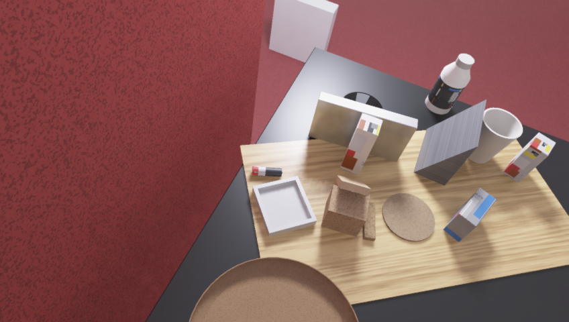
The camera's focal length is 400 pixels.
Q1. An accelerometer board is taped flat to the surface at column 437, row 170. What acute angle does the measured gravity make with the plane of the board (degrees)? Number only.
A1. 0

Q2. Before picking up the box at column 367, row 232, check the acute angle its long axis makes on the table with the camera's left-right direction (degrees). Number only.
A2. 82

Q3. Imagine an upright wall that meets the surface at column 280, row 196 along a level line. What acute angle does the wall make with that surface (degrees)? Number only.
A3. 90

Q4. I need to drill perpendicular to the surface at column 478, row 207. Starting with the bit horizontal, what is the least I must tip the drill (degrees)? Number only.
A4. 90

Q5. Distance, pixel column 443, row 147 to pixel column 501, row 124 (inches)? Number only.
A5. 5

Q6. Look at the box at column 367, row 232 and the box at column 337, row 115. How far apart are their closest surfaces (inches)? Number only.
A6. 4

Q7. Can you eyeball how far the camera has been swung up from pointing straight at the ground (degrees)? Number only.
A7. 37

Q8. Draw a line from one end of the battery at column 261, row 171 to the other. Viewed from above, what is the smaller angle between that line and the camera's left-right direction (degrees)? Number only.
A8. 1

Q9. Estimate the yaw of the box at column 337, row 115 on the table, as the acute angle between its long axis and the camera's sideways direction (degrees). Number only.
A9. 15

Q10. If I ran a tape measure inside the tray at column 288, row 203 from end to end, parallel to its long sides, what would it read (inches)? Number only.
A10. 3

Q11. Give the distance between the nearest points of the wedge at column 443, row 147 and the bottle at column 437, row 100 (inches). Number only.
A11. 2

